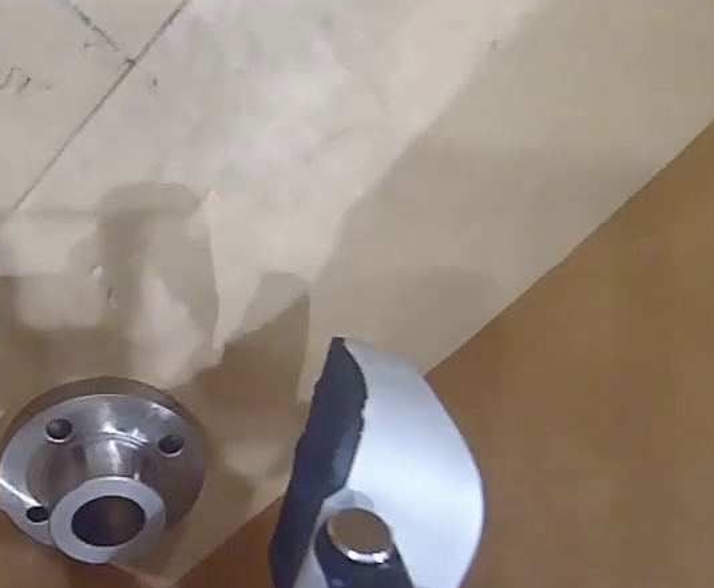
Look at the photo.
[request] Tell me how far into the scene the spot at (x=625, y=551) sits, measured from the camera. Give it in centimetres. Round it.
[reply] 14cm.
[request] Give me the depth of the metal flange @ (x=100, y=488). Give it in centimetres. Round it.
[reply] 14cm.
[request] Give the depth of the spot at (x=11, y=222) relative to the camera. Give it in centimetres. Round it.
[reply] 12cm.
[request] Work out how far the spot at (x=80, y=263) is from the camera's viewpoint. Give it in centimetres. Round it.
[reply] 14cm.
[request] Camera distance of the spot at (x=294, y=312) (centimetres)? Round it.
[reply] 16cm.
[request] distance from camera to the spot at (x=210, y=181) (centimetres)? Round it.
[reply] 14cm.
